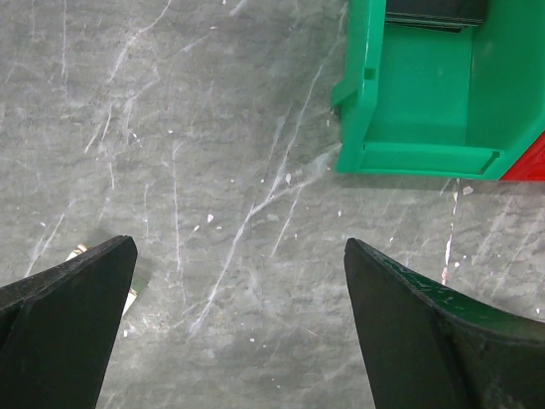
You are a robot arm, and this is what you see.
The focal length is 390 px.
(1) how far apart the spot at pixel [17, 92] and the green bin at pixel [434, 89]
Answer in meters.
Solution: 0.317 m
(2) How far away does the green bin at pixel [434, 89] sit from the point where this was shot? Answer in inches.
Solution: 12.1 in
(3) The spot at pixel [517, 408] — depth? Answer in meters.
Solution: 0.063 m
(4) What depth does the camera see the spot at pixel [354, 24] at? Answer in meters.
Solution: 0.252 m
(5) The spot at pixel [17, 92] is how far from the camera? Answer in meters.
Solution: 0.276 m
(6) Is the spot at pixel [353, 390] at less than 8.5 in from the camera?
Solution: no
